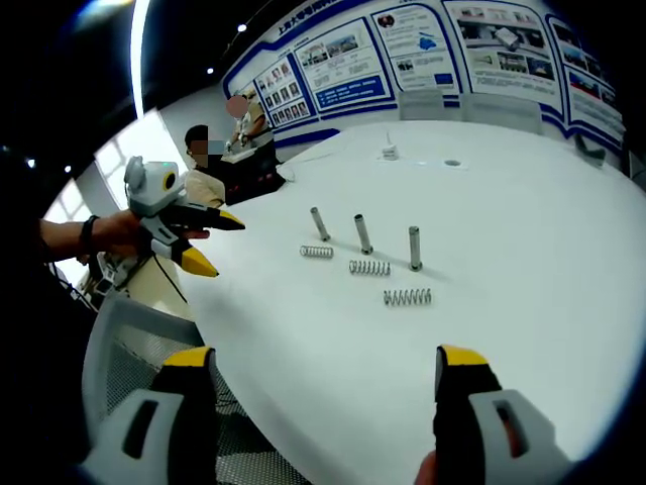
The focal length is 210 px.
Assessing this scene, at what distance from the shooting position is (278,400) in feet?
0.552

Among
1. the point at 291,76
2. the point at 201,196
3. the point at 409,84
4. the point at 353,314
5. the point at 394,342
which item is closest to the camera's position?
the point at 394,342

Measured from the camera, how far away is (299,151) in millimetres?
3329

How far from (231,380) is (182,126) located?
481.3 cm

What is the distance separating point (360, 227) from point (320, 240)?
0.100 m

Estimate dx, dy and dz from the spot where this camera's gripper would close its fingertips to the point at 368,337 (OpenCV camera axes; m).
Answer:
(0.038, 0.026, 0.071)

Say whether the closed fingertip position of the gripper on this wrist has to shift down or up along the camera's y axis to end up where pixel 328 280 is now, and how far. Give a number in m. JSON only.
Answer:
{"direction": "up", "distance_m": 0.023}

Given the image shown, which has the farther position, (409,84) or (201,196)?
(409,84)

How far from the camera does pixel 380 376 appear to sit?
0.162 metres

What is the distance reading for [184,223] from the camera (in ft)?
0.868

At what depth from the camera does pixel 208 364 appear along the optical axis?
0.080 meters

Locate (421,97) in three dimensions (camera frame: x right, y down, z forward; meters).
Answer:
(0.855, -1.378, 1.409)

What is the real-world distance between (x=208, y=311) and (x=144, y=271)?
387.9 cm

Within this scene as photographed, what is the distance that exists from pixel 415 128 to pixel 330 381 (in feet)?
3.029

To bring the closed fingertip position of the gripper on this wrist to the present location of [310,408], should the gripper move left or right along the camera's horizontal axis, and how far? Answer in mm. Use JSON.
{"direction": "left", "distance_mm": 19}

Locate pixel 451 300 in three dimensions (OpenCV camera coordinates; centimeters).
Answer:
(13.1, 5.3, 19.1)

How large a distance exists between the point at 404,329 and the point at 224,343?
225mm

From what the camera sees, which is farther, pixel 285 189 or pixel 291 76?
pixel 291 76

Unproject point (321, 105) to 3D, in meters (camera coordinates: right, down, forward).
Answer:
(-0.070, -1.941, 2.376)

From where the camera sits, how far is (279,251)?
36.3 centimetres

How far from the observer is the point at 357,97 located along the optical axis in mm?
1994

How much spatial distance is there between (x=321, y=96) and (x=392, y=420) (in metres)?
3.040

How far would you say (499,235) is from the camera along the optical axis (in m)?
0.222

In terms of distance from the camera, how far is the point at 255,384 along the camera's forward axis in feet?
0.617

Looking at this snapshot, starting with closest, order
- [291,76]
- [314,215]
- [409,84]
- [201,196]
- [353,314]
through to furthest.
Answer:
[353,314] → [314,215] → [201,196] → [409,84] → [291,76]

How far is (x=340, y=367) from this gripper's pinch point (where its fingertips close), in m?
0.075
